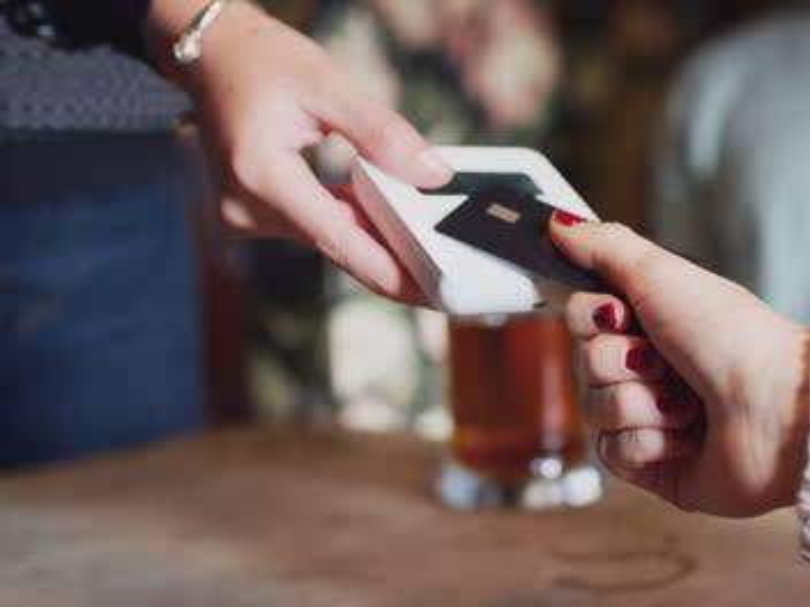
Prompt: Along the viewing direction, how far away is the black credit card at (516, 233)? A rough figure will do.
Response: Roughly 64 cm from the viewpoint.

